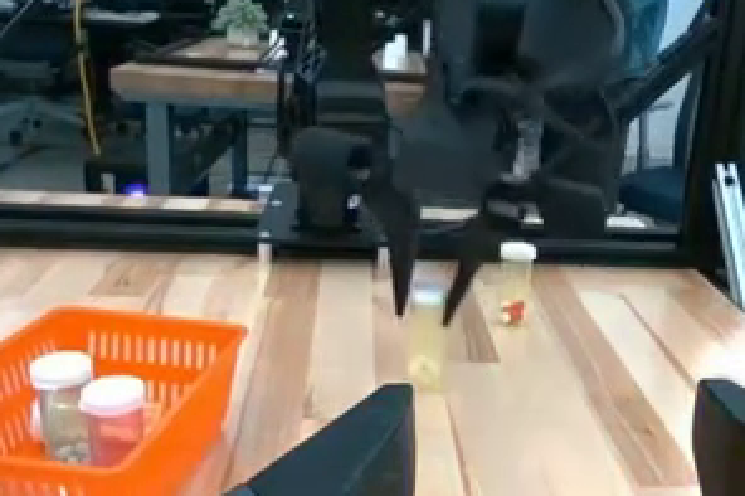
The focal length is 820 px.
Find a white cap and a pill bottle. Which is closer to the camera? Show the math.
White cap: at (117, 394), depth ≈ 35.0 cm
Pill bottle: at (514, 283), depth ≈ 66.5 cm
Depths: 35.0 < 66.5
Answer: white cap
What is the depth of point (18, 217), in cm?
73.6
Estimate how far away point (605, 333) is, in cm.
63.2
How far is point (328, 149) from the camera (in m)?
0.457
